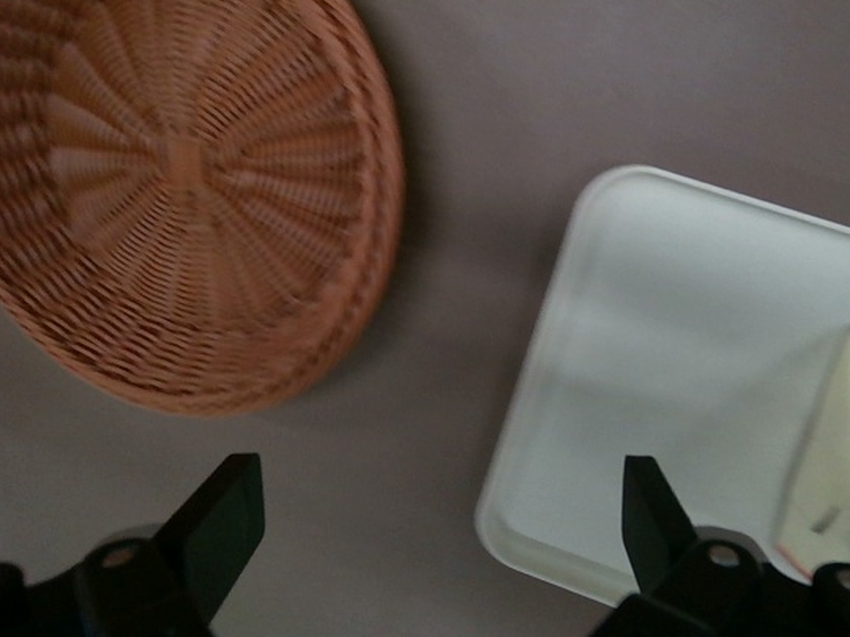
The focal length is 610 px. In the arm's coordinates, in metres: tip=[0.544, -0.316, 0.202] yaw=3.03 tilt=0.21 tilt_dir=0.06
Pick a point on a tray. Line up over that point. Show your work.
Tray: at (678, 338)
Where the gripper would land: (542, 287)
Gap right in the picture ≈ 0.078 m
Gap up in the picture ≈ -0.026 m
Picture right, in the arm's axes = (cos(yaw), sin(yaw)) = (cos(3.03), sin(3.03)) = (-0.994, 0.111)
Picture up, in the arm's axes = (-sin(yaw), cos(yaw)) = (-0.111, -0.994)
Move = gap right × picture right + gap up × picture up = 0.078 × (-0.994, 0.111) + (-0.026) × (-0.111, -0.994) = (-0.075, 0.035) m
New position = tip + move = (0.544, -0.316) + (-0.075, 0.035) = (0.469, -0.281) m
Length of the move = √((-0.075)² + 0.035²) = 0.083 m
Lined up to begin with (within 0.02 m)? 0.083 ≥ 0.02, so no
